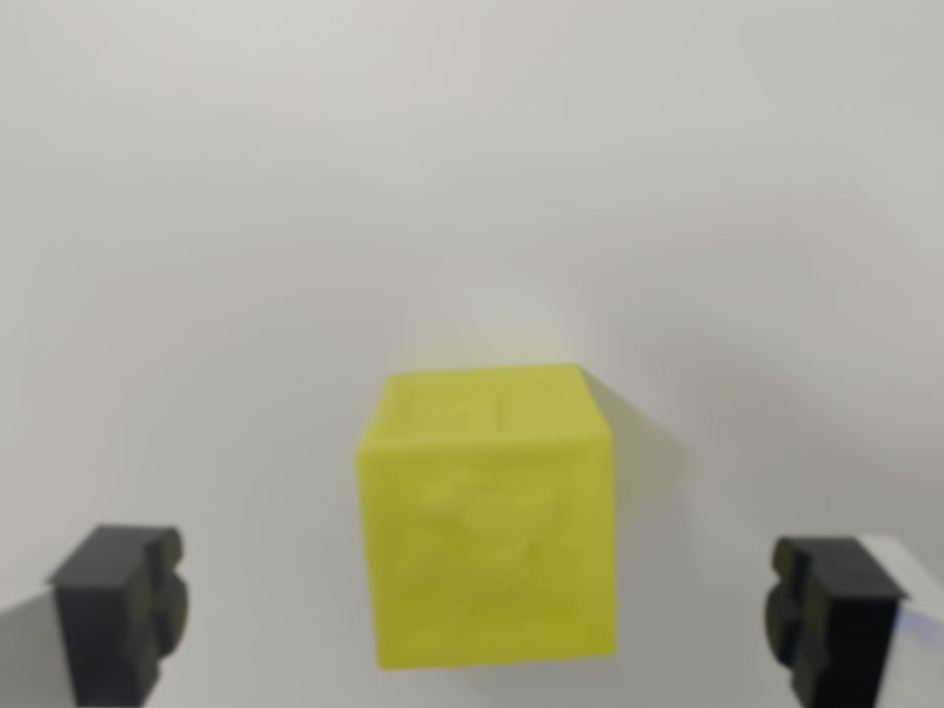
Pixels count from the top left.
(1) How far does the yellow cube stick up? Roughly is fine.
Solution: approx. 5 centimetres
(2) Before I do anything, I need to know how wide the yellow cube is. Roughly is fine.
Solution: approx. 5 centimetres
